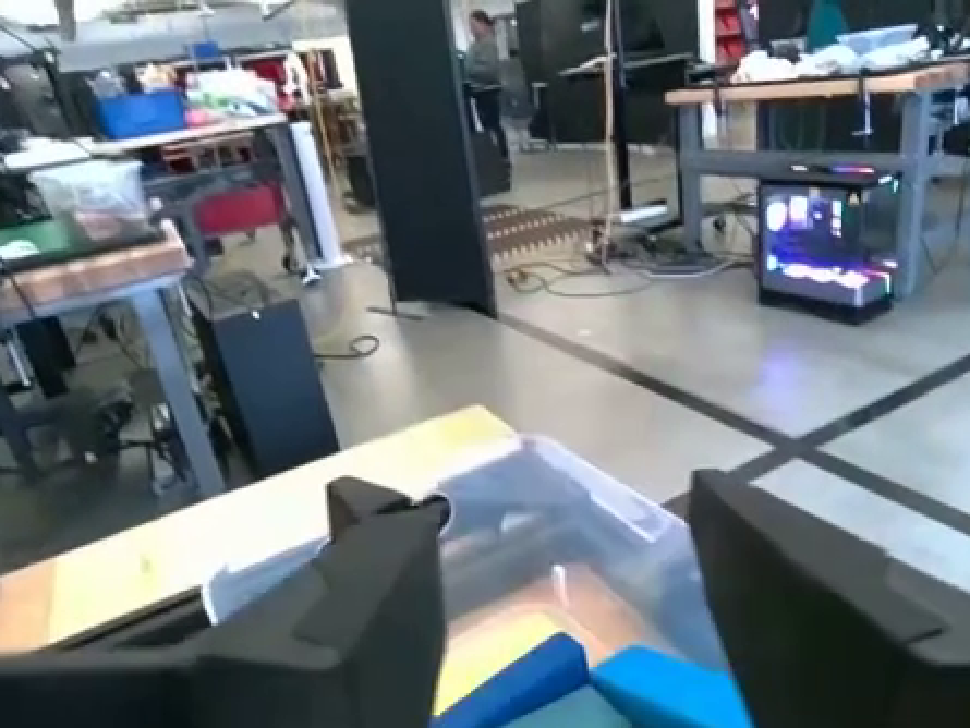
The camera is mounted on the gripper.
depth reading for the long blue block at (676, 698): 211mm
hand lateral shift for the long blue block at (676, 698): 40mm to the right
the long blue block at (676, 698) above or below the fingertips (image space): below
